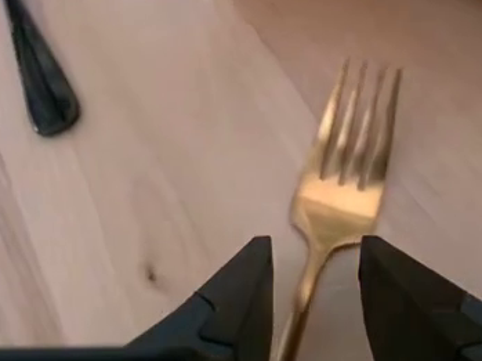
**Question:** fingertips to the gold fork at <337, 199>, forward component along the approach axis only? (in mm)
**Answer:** Approx. 21mm

